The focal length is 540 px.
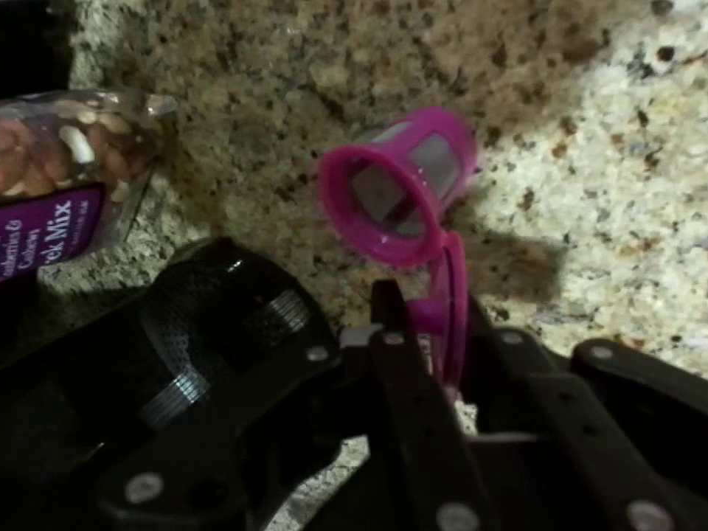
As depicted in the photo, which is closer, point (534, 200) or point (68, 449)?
point (534, 200)

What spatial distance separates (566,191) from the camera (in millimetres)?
205

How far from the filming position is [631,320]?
216 mm

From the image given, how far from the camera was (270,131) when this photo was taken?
25.6 centimetres

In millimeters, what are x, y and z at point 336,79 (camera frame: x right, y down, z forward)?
(-7, -78, 227)

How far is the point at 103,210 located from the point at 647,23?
24.6 centimetres

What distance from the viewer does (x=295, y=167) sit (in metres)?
0.258

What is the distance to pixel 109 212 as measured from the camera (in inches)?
11.07

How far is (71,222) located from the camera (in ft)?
0.860

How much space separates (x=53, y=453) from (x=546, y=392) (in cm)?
27.0

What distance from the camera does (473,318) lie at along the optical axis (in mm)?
148

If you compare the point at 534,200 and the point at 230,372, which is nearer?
the point at 534,200

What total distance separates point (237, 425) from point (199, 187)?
0.224m

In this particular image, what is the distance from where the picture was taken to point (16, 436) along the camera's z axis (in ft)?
0.867

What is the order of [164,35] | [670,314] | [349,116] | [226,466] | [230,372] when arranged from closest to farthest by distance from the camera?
[226,466]
[670,314]
[349,116]
[164,35]
[230,372]

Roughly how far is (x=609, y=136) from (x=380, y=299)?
103 mm

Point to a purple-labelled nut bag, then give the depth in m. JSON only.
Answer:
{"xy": [29, 165], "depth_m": 0.229}

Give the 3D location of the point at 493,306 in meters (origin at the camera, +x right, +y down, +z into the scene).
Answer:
(0.062, 0.018, 0.243)
